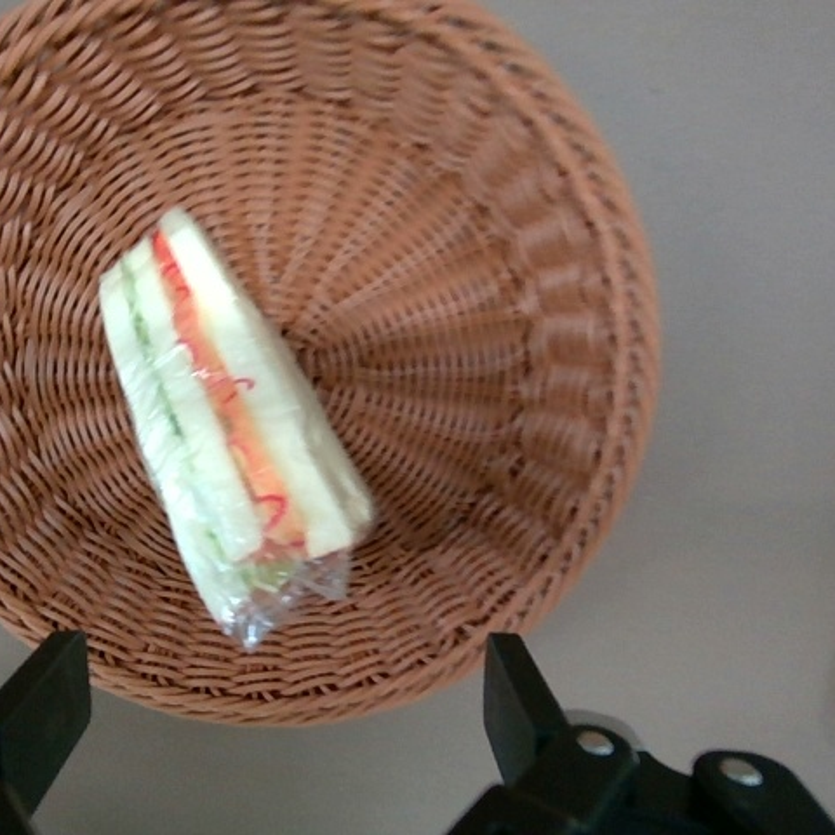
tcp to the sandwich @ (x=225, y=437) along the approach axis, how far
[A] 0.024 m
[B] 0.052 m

[B] 0.052 m

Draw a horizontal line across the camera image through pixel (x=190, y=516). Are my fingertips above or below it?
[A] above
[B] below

[B] below

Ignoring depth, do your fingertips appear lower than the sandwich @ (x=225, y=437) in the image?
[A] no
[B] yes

[B] yes

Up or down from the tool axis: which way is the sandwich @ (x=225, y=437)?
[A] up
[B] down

[A] up

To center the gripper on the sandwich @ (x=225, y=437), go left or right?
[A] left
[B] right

[A] left

